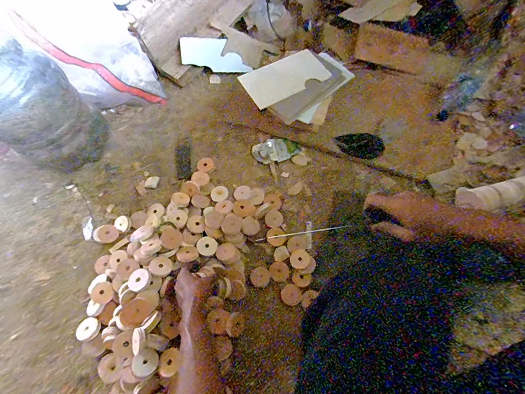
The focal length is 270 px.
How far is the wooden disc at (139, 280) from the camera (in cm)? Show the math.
Endpoints: (138, 268), (138, 292)
Actual size ≈ 5.5 cm
Size in pixels = 292 - 268 = 24 px
Depth = focal length * actual size / size in pixels = 270 * 5.5 / 24 = 61.9 cm
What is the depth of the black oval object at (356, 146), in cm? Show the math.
Endpoints: (336, 145), (385, 145)
Actual size ≈ 15.1 cm
Size in pixels = 385 - 336 = 49 px
Depth = focal length * actual size / size in pixels = 270 * 15.1 / 49 = 83.2 cm
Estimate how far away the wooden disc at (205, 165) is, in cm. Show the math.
Endpoints: (197, 165), (215, 165)
Actual size ≈ 5.6 cm
Size in pixels = 215 - 197 = 18 px
Depth = focal length * actual size / size in pixels = 270 * 5.6 / 18 = 84.0 cm
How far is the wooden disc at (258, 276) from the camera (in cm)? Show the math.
Endpoints: (260, 266), (260, 287)
Actual size ≈ 5.6 cm
Size in pixels = 287 - 266 = 21 px
Depth = focal length * actual size / size in pixels = 270 * 5.6 / 21 = 72.0 cm
